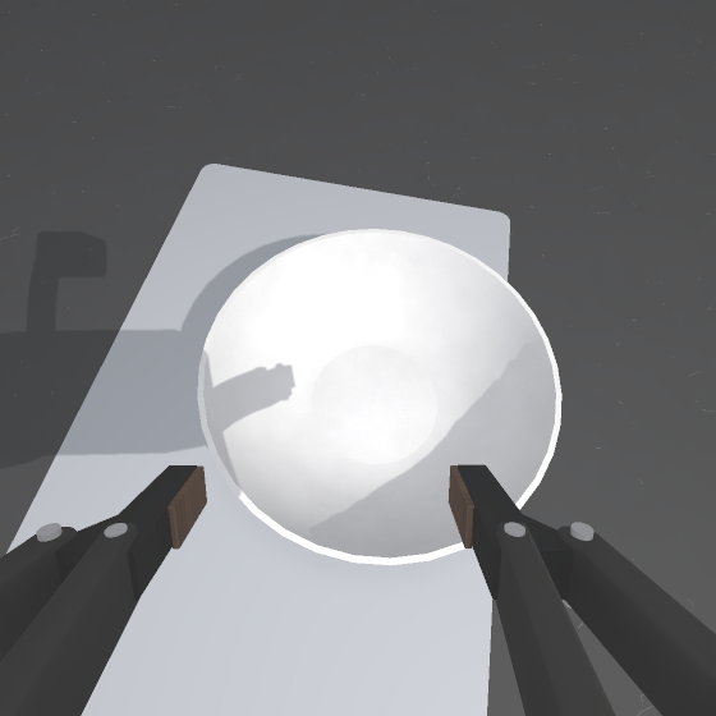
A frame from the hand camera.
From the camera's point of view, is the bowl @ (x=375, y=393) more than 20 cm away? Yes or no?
Yes.
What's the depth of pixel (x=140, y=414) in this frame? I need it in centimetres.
27.3
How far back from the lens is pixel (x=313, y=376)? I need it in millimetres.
284
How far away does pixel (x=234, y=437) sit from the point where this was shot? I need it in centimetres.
23.0
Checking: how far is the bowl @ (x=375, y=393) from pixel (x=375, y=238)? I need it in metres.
0.098
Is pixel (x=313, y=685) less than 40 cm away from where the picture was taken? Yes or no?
Yes.
